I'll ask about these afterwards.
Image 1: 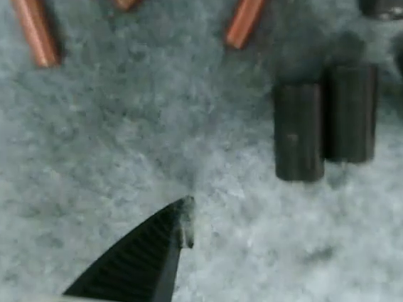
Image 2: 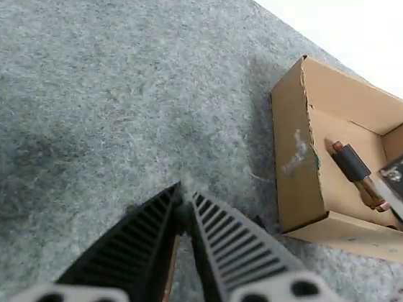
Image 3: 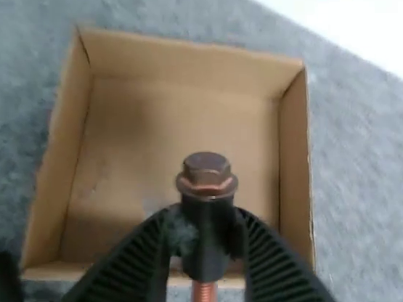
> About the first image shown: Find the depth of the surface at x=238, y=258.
About 0.137 m.
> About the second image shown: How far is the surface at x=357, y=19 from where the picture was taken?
About 0.376 m.
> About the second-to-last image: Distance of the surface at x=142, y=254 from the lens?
About 0.093 m.
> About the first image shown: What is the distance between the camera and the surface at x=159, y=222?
About 0.111 m.
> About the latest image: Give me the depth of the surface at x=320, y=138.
About 0.272 m.
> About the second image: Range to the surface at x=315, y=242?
About 0.253 m.
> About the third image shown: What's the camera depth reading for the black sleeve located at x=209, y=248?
About 0.114 m.
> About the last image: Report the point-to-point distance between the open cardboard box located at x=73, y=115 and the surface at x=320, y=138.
About 0.192 m.
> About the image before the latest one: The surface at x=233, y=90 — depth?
About 0.302 m.
